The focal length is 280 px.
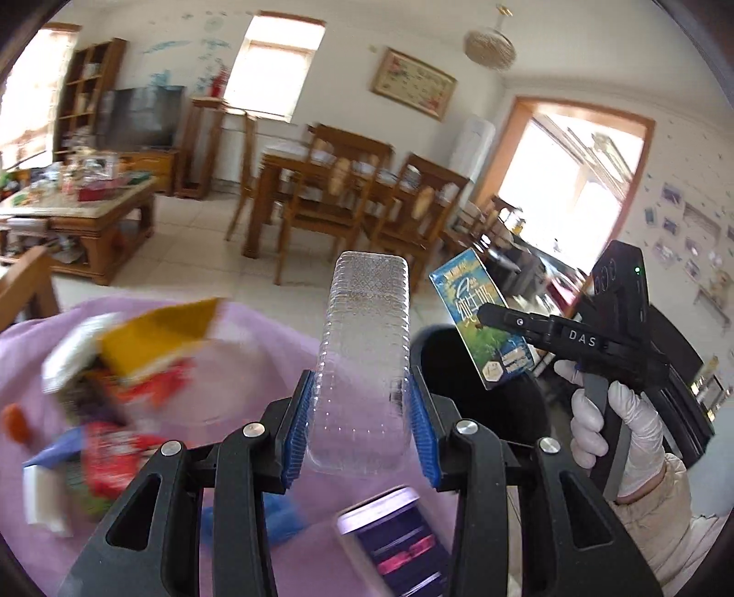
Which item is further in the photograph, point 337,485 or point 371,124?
point 371,124

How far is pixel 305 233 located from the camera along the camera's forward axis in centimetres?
263.0

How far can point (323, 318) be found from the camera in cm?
167.5

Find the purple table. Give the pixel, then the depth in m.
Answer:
(257, 340), 0.318 m

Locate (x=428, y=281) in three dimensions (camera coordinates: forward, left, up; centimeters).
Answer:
(267.8, -65.3, 24.9)

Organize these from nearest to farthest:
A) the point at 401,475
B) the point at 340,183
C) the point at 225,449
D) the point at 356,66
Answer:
1. the point at 225,449
2. the point at 401,475
3. the point at 340,183
4. the point at 356,66

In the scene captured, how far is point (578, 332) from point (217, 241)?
230.0 centimetres

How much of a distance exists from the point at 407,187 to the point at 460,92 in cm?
255.4

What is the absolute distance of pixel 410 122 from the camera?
116.85 inches

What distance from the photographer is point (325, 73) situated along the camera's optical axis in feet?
8.033

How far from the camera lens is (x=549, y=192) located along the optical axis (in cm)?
355.5

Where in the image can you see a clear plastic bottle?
(367,349)

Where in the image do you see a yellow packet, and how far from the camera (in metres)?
[156,335], 0.201 metres

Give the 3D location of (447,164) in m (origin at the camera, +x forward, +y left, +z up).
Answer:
(3.322, -1.161, 1.903)

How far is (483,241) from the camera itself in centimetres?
276.6

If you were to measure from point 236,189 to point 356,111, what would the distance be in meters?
1.722

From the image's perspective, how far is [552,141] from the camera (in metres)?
3.110

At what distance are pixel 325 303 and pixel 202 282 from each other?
798 millimetres

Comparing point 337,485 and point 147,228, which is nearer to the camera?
point 337,485

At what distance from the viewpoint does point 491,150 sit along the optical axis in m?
3.087
